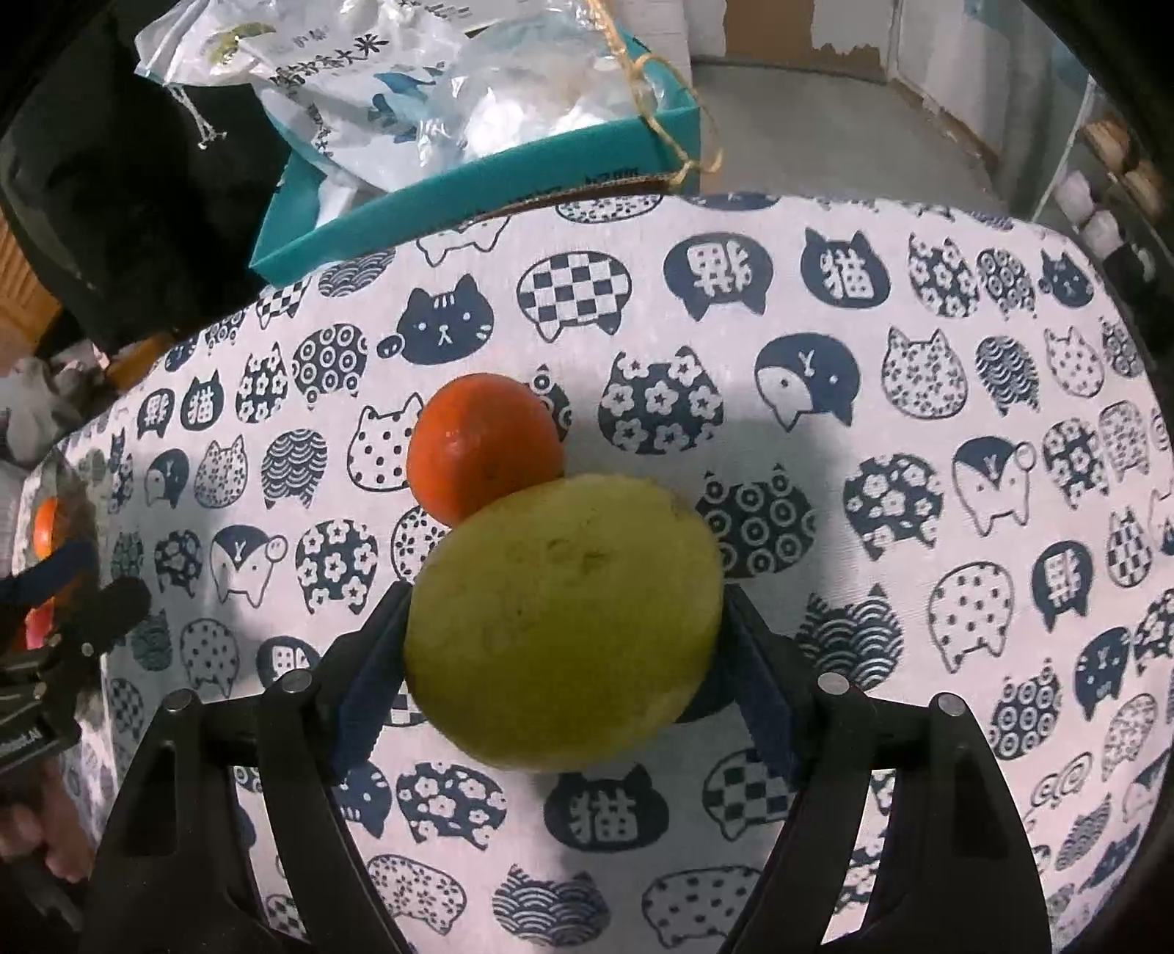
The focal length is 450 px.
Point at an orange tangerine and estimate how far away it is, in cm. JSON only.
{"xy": [483, 443], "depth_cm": 11.3}
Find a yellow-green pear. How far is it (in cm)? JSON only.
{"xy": [565, 623], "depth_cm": 8.0}
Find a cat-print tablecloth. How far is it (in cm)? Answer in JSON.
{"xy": [917, 439], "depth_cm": 12.3}
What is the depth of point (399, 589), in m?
0.105
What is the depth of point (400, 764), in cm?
12.7
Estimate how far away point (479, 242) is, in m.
0.160
